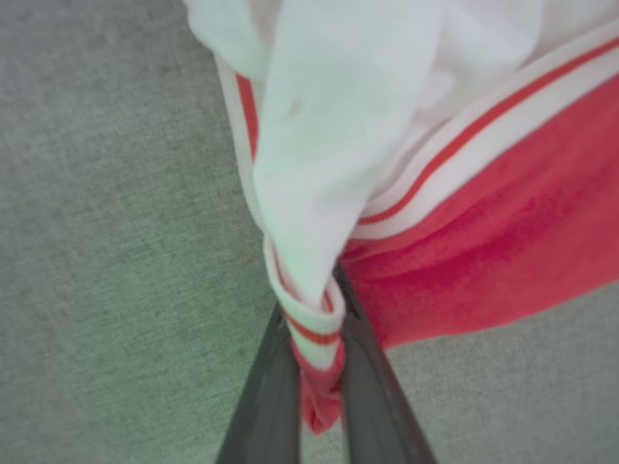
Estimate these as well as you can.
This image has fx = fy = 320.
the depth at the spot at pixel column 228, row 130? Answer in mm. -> Roughly 77 mm from the viewpoint.
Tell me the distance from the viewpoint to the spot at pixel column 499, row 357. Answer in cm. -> Looks like 13.3 cm.
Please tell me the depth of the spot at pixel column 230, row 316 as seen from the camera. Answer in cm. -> Close to 9.1 cm.
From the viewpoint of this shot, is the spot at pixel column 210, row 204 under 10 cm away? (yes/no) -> Yes.
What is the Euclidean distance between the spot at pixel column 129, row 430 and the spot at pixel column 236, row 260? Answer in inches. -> It comes to 2.5 in.
